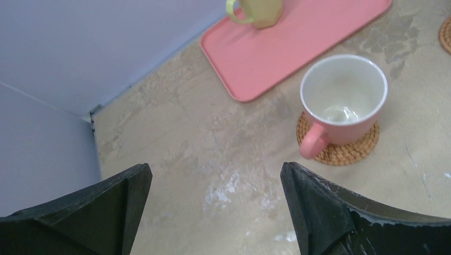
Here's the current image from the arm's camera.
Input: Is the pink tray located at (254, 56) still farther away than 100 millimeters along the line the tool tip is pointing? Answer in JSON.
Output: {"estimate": true}
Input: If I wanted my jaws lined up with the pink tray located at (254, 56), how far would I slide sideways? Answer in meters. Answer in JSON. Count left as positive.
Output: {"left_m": -0.057}
